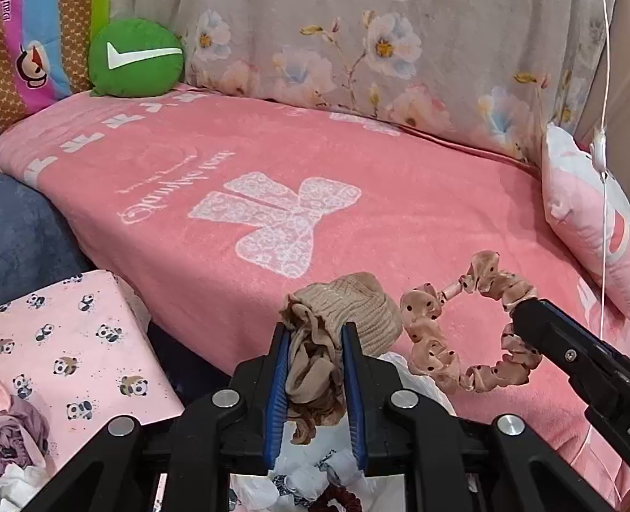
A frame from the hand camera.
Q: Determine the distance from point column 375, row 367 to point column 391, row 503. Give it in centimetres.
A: 43.4
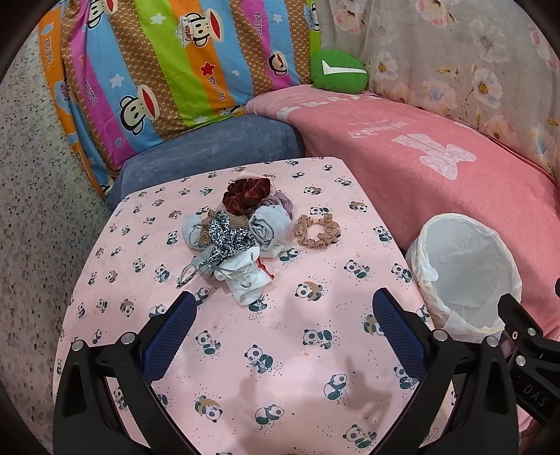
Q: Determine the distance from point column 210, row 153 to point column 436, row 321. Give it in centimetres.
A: 75.7
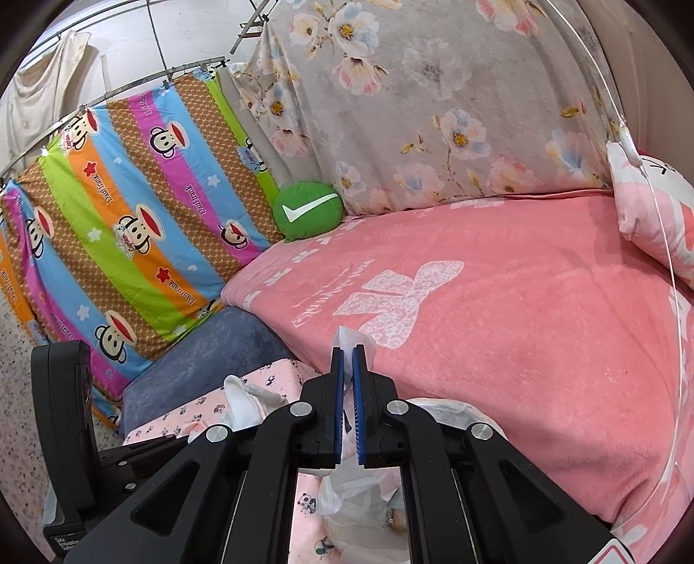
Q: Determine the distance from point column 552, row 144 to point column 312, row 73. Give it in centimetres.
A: 89.2
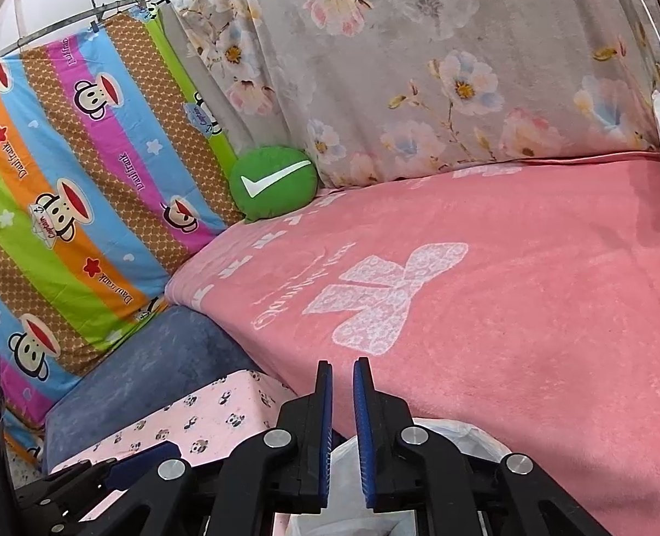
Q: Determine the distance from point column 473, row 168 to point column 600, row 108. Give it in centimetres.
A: 40.7
